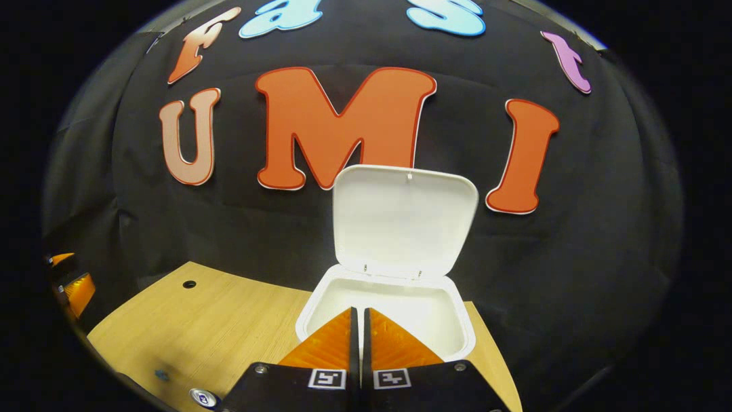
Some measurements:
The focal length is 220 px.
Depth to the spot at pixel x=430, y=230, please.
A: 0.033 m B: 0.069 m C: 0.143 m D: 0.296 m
D

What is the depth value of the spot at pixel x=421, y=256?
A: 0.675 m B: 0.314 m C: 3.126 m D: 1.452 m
B

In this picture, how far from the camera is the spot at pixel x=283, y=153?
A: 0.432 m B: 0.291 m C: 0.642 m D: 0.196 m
A

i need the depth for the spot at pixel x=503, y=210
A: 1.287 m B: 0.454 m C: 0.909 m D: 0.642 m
B

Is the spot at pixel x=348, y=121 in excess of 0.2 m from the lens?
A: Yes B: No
A

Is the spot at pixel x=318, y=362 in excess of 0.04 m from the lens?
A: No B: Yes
B

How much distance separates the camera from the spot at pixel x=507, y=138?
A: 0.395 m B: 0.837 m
A

